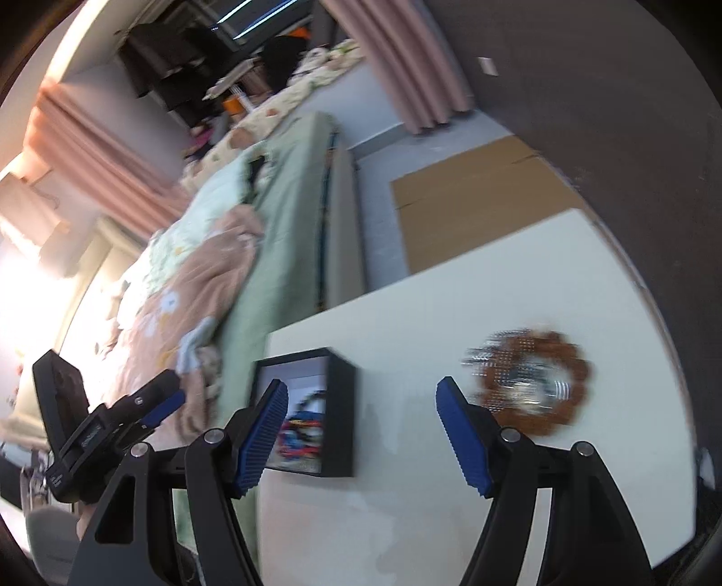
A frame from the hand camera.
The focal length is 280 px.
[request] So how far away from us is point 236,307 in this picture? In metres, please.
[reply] approximately 0.50 metres
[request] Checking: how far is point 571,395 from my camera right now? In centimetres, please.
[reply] approximately 15 centimetres
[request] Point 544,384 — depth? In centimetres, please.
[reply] approximately 18 centimetres
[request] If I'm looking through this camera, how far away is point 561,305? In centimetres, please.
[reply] approximately 20 centimetres
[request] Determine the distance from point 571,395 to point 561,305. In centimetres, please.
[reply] approximately 8 centimetres
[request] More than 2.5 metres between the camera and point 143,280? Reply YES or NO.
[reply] NO
